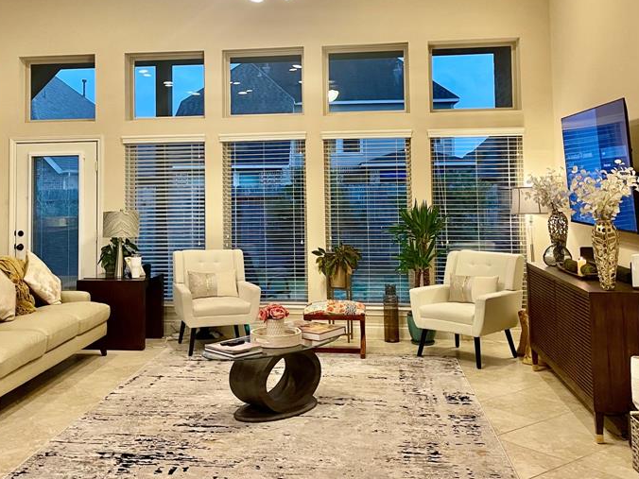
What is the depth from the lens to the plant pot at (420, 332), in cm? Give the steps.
Opposite edges: (406, 319), (434, 342)
Actual size across the view ≈ 33.7 cm
Size in the image = √((434 − 406)² + (342 − 319)²) = 36 px
Focal length ≈ 730 px
Distance = focal length × actual size / size in the image = 730 × 33.7 / 36 = 683.4 cm
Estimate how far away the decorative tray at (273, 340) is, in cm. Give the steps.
Opposite edges: (250, 337), (302, 337)
Actual size across the view ≈ 32.9 cm
Size in the image = 302 − 250 = 52 px
Distance = focal length × actual size / size in the image = 730 × 32.9 / 52 = 461.9 cm
